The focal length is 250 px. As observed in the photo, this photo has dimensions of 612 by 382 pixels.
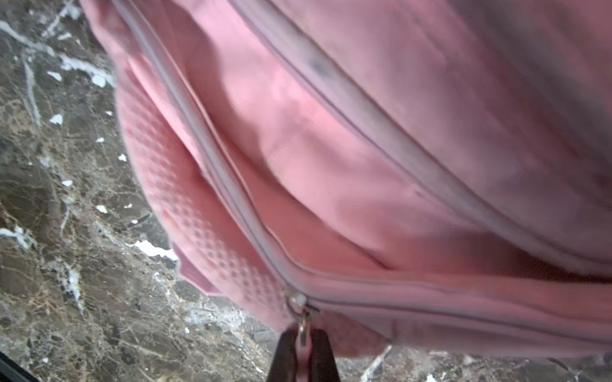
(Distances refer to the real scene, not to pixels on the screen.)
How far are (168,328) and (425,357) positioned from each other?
0.521 ft

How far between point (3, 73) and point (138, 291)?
14.4 centimetres

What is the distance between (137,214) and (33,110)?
0.277 ft

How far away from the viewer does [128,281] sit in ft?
0.51

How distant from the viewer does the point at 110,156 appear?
5.81 inches

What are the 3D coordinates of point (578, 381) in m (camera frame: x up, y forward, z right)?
(-0.098, 0.139, 0.150)

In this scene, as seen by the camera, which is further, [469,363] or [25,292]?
[25,292]

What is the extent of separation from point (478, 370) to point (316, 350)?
0.414 ft

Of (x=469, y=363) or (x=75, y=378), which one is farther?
(x=75, y=378)

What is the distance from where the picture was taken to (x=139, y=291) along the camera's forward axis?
0.16m

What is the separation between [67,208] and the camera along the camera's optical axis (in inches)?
6.07

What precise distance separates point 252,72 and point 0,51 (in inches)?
6.69

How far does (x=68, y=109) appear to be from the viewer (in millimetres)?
146

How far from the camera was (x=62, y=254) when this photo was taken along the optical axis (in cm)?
15.9

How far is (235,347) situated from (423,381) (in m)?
0.12

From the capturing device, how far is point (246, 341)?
154mm

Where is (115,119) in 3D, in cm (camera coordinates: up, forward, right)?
(3.8, 14.4, -11.0)

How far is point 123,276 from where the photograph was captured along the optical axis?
157mm

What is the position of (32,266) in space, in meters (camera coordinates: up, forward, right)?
(-0.047, 0.162, -0.182)

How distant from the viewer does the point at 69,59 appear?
0.14m

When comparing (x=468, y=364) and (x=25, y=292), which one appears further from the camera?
(x=25, y=292)
